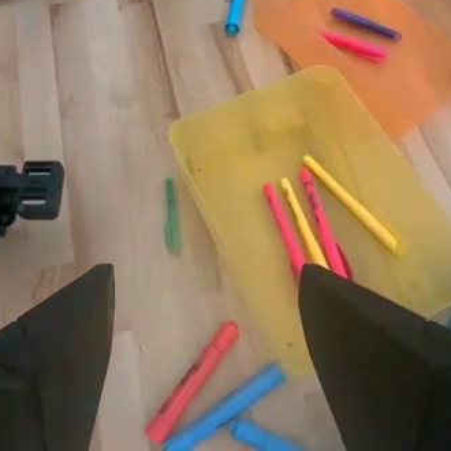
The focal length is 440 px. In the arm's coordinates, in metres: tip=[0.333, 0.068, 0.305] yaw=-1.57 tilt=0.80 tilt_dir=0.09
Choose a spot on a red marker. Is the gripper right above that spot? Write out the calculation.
Red marker: at (159, 429)
Spot straight below the gripper: (211, 378)
Error right in the picture ≈ -0.046 m
Error up in the picture ≈ -0.042 m
Picture right, in the arm's axes = (cos(yaw), sin(yaw)) = (cos(-1.57), sin(-1.57)) = (0.001, -1.000)
Picture up, in the arm's axes = (-sin(yaw), cos(yaw)) = (1.000, 0.001)
Move = error right × picture right + error up × picture up = -0.046 × (0.001, -1.000) + (-0.042) × (1.000, 0.001) = (-0.042, 0.046) m
Goal = tip + move = (0.333, 0.068) + (-0.042, 0.046) = (0.291, 0.114) m
Distance to move = √((-0.042)² + 0.046²) = 0.062 m
Lined up (within 0.02 m)? 0.062 ≥ 0.02, so no
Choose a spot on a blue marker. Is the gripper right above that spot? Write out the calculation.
Blue marker: at (268, 377)
Spot straight below the gripper: (211, 378)
Error right in the picture ≈ 0.048 m
Error up in the picture ≈ 0.000 m
Picture right, in the arm's axes = (cos(yaw), sin(yaw)) = (cos(-1.57), sin(-1.57)) = (0.001, -1.000)
Picture up, in the arm's axes = (-sin(yaw), cos(yaw)) = (1.000, 0.001)
Move = error right × picture right + error up × picture up = 0.048 × (0.001, -1.000) + 0.000 × (1.000, 0.001) = (0.000, -0.048) m
Goal = tip + move = (0.333, 0.068) + (0.000, -0.048) = (0.333, 0.020) m
Distance to move = √(0.000² + (-0.048)²) = 0.048 m
Lined up (within 0.02 m)? 0.048 ≥ 0.02, so no
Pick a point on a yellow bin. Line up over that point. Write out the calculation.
Yellow bin: at (243, 142)
Spot straight below the gripper: (211, 378)
Error right in the picture ≈ 0.043 m
Error up in the picture ≈ 0.247 m
Picture right, in the arm's axes = (cos(yaw), sin(yaw)) = (cos(-1.57), sin(-1.57)) = (0.001, -1.000)
Picture up, in the arm's axes = (-sin(yaw), cos(yaw)) = (1.000, 0.001)
Move = error right × picture right + error up × picture up = 0.043 × (0.001, -1.000) + 0.247 × (1.000, 0.001) = (0.247, -0.043) m
Goal = tip + move = (0.333, 0.068) + (0.247, -0.043) = (0.580, 0.025) m
Distance to move = √(0.247² + (-0.043)²) = 0.251 m
Already lined up (within 0.02 m)? 0.251 ≥ 0.02, so no
